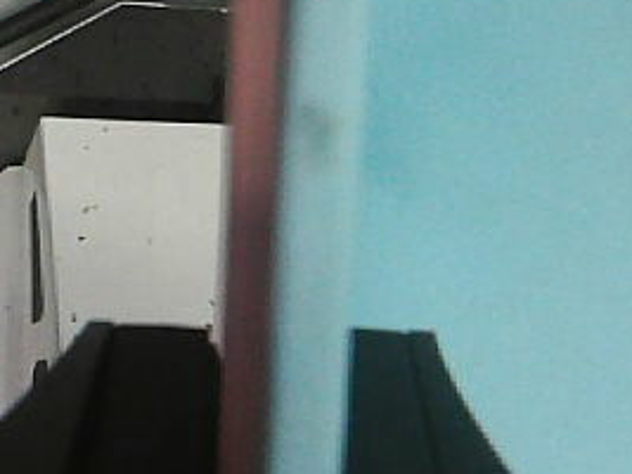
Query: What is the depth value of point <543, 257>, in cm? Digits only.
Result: 17.9
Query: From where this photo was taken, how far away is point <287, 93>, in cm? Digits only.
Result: 9.3
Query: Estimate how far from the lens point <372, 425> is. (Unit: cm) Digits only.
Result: 9.9
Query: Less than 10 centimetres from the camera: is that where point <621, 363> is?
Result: nope
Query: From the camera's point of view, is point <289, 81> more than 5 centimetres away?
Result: yep
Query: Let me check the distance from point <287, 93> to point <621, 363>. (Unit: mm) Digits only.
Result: 111
